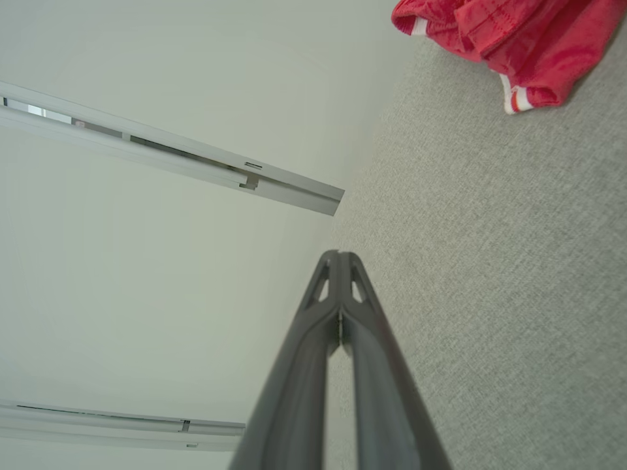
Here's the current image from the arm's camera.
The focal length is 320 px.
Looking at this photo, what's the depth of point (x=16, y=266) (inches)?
29.6
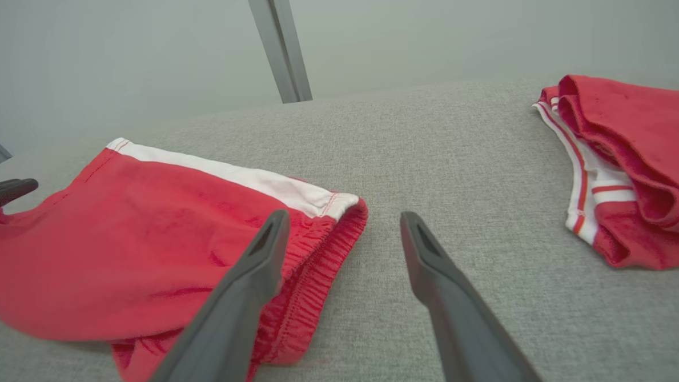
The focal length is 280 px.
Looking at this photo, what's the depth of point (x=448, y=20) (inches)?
21.7
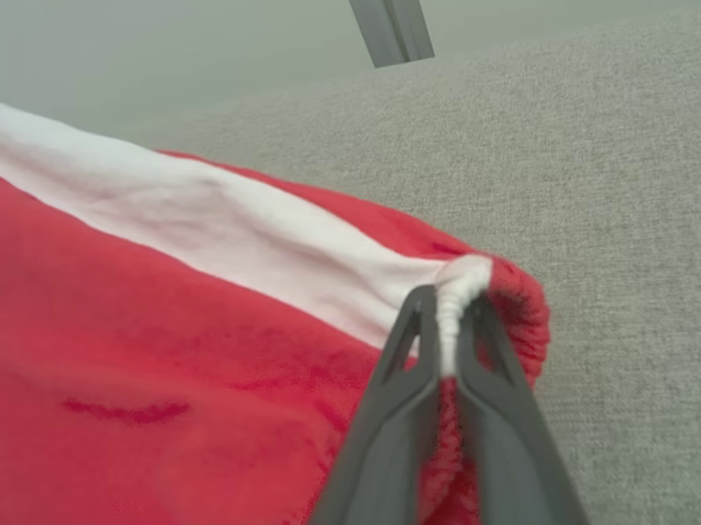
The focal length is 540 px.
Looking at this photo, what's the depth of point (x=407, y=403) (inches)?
2.9
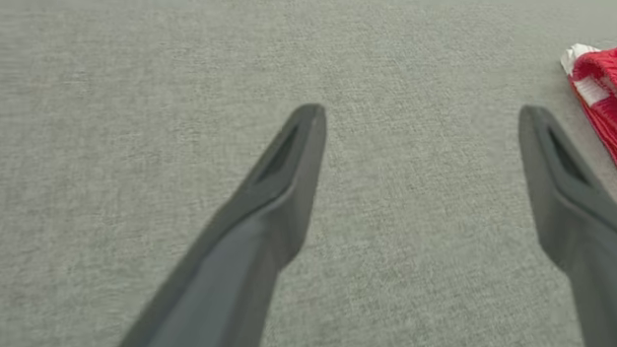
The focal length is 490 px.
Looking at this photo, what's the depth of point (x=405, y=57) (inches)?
10.7
